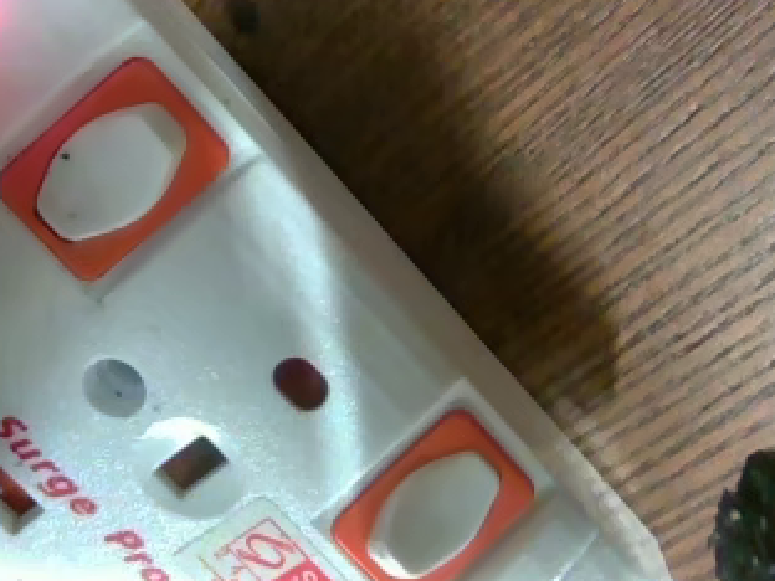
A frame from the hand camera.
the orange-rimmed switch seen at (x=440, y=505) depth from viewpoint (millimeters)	94
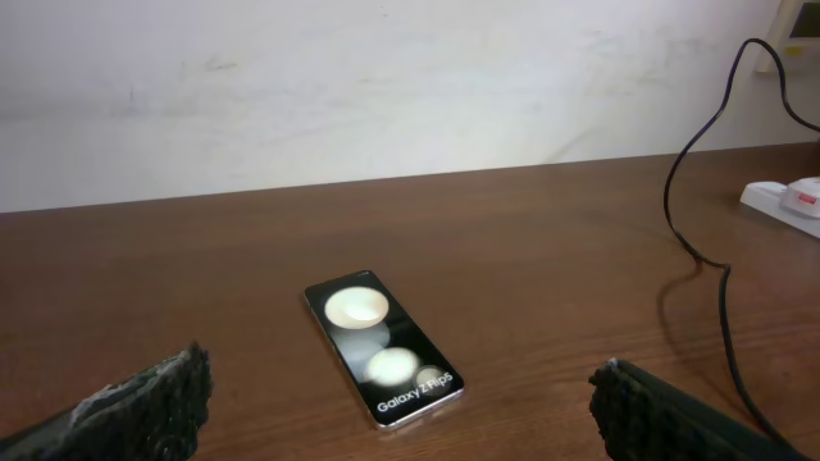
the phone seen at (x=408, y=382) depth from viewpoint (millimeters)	300
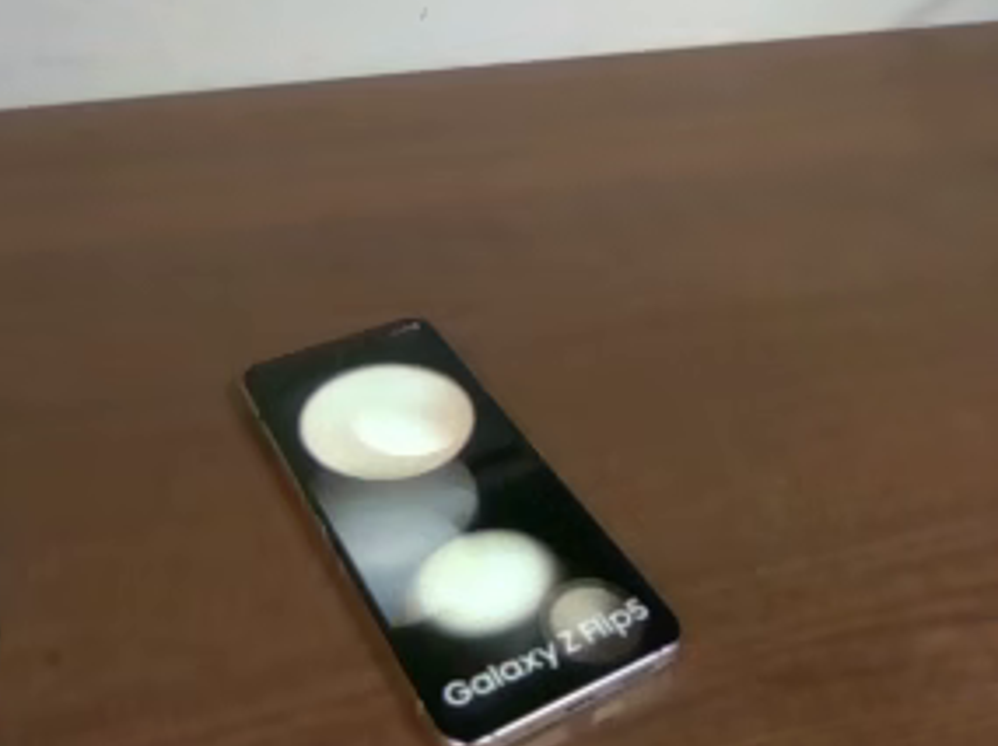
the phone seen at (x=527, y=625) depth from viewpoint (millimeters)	301
